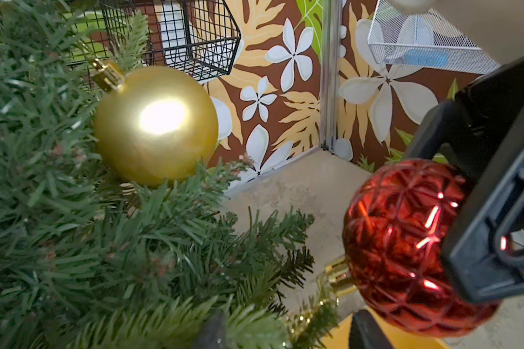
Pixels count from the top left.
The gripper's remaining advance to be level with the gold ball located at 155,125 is 6.7 cm.
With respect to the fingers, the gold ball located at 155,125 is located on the left.
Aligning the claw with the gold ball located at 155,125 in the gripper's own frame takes 5.8 cm to the left and 3.1 cm up.
